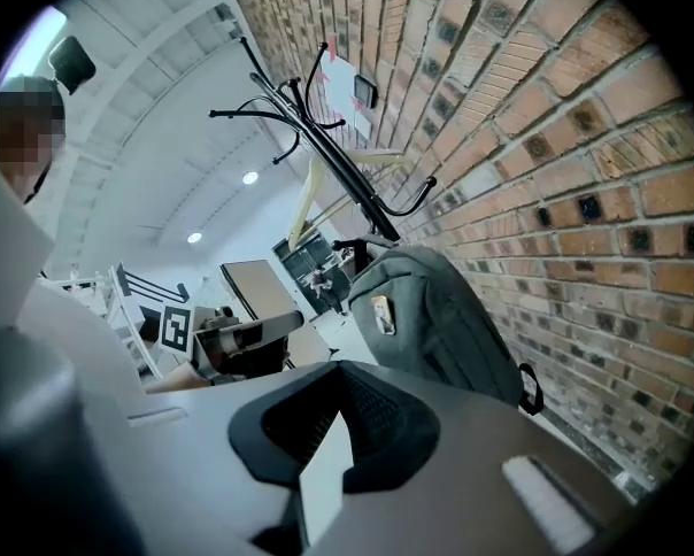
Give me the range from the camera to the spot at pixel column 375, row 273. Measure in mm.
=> Depth: 298 mm.
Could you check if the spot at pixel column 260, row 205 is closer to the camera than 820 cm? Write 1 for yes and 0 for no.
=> 1
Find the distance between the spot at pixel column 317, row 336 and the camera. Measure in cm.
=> The spot at pixel column 317, row 336 sits about 261 cm away.
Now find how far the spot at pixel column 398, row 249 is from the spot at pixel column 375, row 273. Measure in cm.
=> Somewhere around 6 cm.
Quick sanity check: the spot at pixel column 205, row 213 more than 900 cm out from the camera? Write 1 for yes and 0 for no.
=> 0
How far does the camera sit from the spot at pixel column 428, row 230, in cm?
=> Roughly 69 cm from the viewpoint.
